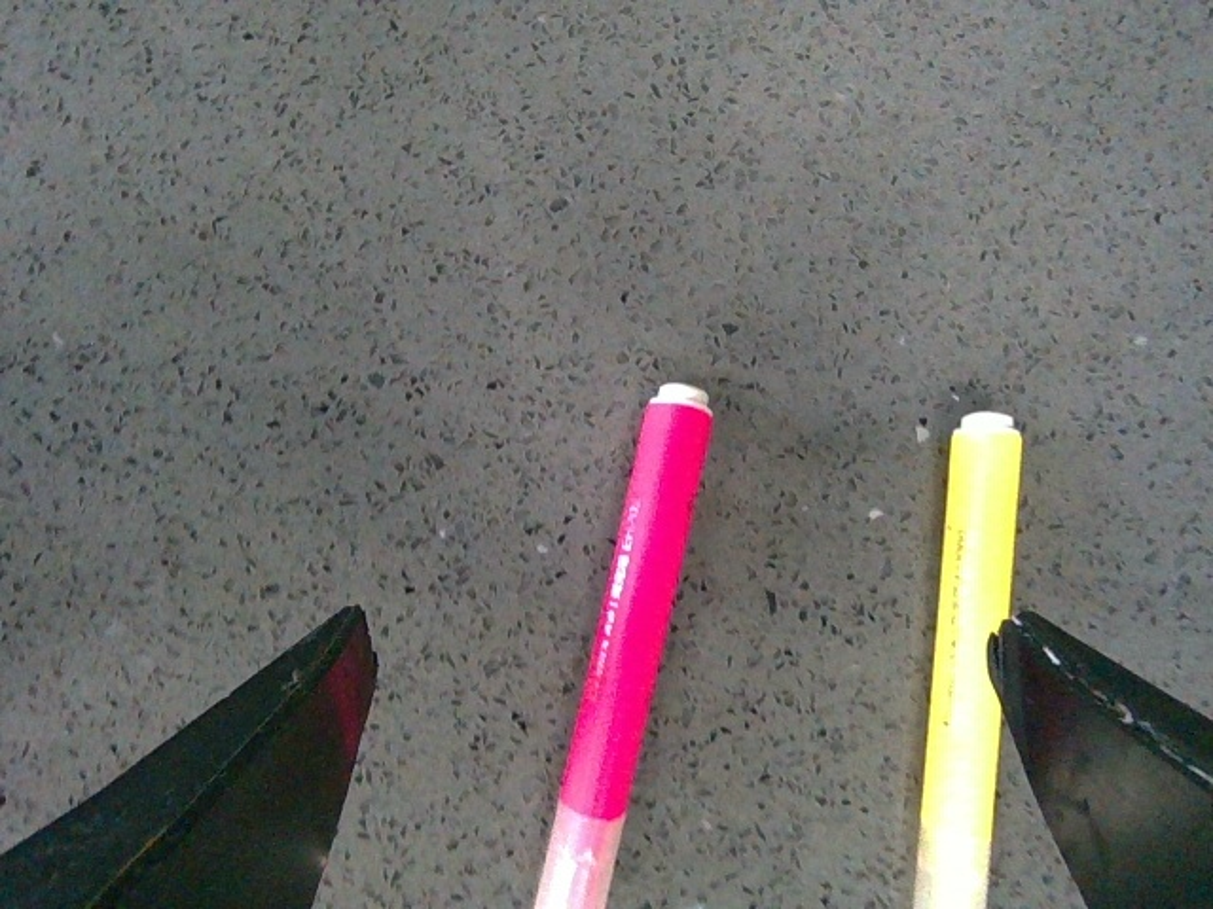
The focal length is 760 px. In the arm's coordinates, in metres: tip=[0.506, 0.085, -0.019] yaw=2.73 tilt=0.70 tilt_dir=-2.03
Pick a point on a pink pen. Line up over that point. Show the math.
Pink pen: pixel (643, 614)
Spot straight below the gripper: (630, 619)
Error right in the image ≈ 0.003 m
Error up in the image ≈ 0.000 m
Image right, in the arm's axes = (cos(yaw), sin(yaw)) = (cos(2.73), sin(2.73)) = (-0.916, 0.400)
Image up, in the arm's axes = (-sin(yaw), cos(yaw)) = (-0.400, -0.916)
Move = error right × image right + error up × image up = 0.003 × (-0.916, 0.400) + 0.000 × (-0.400, -0.916) = (-0.003, 0.001) m
New position = tip + move = (0.506, 0.085) + (-0.003, 0.001) = (0.503, 0.086) m
Length of the move = √((-0.003)² + 0.001²) = 0.003 m
Lined up to begin with (within 0.02 m)? 0.003 < 0.02, so yes
